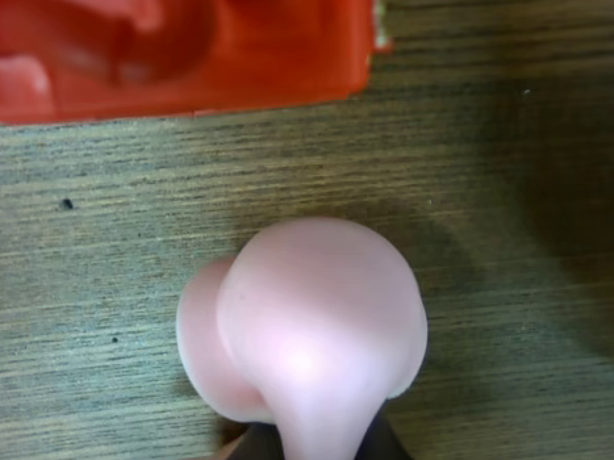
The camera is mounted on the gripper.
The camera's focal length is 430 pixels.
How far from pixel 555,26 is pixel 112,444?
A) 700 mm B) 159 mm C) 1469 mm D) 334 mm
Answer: B
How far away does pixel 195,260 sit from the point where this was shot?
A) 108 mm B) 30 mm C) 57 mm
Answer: A
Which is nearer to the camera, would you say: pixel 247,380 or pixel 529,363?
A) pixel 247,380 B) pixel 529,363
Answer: A
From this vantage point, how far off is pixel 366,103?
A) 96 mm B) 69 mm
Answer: A
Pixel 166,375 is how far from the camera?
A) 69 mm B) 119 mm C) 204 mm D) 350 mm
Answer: B
